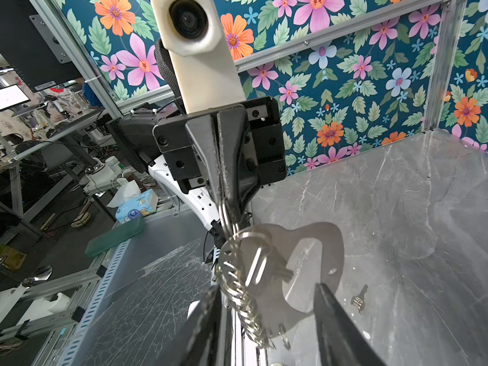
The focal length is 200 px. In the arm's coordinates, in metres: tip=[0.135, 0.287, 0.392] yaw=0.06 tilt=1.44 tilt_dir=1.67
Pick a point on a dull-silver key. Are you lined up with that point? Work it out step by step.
Dull-silver key: at (357, 301)
Where the gripper would land, going straight down: below the picture
Error right in the picture ~ 0.095 m
Error up in the picture ~ 0.157 m
Picture right, in the arm's axes = (cos(yaw), sin(yaw)) = (cos(0.06), sin(0.06)) = (0.998, 0.060)
Picture up, in the arm's axes = (-sin(yaw), cos(yaw)) = (-0.060, 0.998)
Move = error right * picture right + error up * picture up = 0.095 * (0.998, 0.060) + 0.157 * (-0.060, 0.998) = (0.085, 0.162) m
Target = tip + move = (0.135, 0.287) + (0.085, 0.162) = (0.220, 0.449) m
Distance to move = sqrt(0.085**2 + 0.162**2) = 0.183 m
Lined up (within 0.02 m)? 0.183 >= 0.02, so no
